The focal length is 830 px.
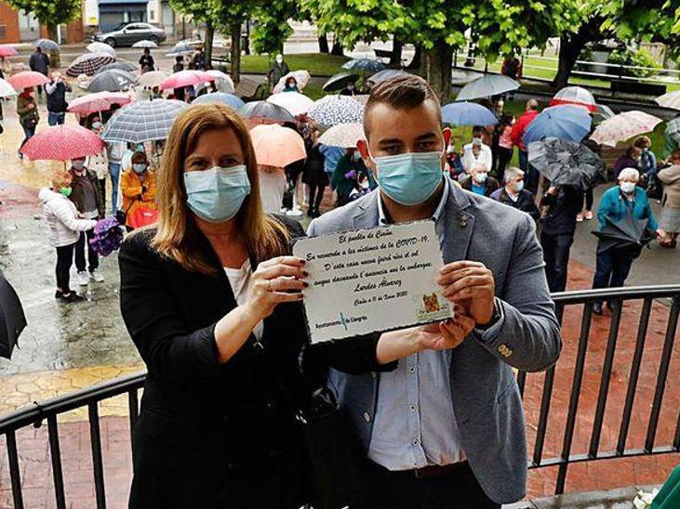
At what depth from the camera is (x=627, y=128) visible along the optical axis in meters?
13.7

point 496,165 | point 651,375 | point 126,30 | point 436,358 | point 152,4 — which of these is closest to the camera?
point 436,358

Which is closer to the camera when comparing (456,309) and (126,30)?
(456,309)

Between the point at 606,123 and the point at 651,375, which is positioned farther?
the point at 606,123

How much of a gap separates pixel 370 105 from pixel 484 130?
43.8 feet

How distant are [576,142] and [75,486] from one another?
8655 millimetres

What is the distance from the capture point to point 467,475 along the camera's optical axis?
2.62 meters

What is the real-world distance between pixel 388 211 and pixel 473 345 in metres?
0.47

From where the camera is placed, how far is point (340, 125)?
1226 cm

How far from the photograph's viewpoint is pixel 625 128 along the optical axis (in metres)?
13.8

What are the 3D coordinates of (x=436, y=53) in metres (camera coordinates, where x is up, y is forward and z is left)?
(4.14, 17.47, -1.96)

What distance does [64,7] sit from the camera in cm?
3641

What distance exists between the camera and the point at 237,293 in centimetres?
239

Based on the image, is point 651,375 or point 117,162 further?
point 117,162

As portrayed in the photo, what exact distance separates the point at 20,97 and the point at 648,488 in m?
16.7

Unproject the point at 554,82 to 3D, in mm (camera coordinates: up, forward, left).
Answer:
(5055, 25282, -6226)

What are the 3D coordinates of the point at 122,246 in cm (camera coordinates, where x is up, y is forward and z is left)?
(2, 238, 64)

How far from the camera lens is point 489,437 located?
2484mm

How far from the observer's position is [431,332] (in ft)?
7.30

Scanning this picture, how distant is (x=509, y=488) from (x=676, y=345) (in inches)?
274

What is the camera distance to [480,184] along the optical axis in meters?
10.4

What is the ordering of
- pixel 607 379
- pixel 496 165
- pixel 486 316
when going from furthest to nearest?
pixel 496 165, pixel 607 379, pixel 486 316

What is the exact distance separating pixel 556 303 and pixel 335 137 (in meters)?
8.32
